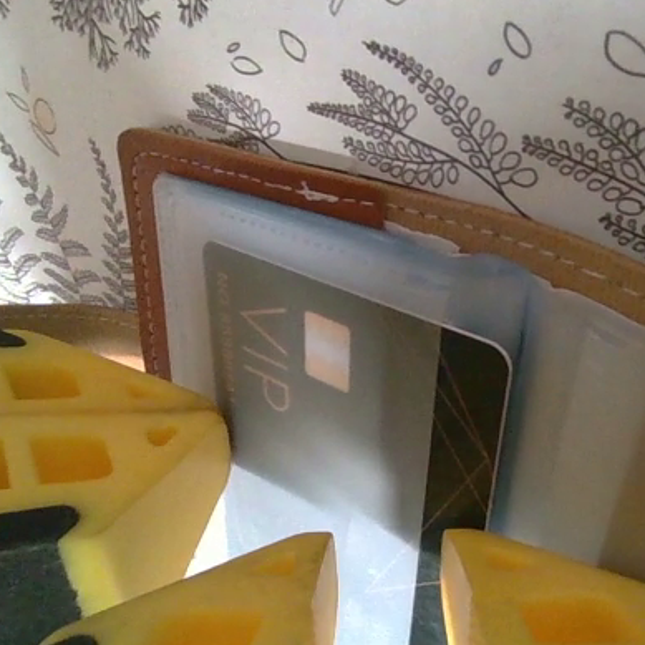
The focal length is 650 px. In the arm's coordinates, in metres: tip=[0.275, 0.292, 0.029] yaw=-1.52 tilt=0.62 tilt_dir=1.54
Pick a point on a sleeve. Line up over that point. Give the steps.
Sleeve: at (330, 380)
Going straight down, the gripper lands at: (409, 541)
Offset right in the image ~ -0.014 m
Offset up in the image ~ 0.023 m
Image right, in the arm's axes = (cos(yaw), sin(yaw)) = (cos(-1.52), sin(-1.52)) = (0.051, -0.999)
Image up, in the arm's axes = (-sin(yaw), cos(yaw)) = (0.999, 0.051)
Move = offset right * image right + offset up * image up = -0.014 * (0.051, -0.999) + 0.023 * (0.999, 0.051) = (0.022, 0.015) m
Target = tip + move = (0.275, 0.292) + (0.022, 0.015) = (0.297, 0.307) m
Distance to move = sqrt(0.022**2 + 0.015**2) = 0.027 m
Lined up to begin with (within 0.02 m)? 0.027 >= 0.02, so no
